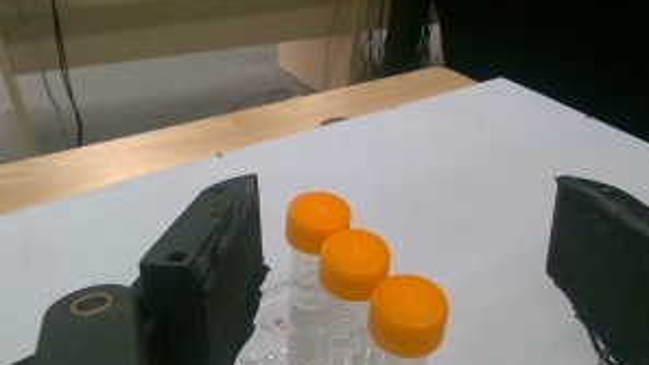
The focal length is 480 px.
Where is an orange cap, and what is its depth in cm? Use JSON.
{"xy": [407, 315], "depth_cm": 12.2}
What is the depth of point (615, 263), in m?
0.086
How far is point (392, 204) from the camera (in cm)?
36.9
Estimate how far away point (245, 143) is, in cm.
45.8
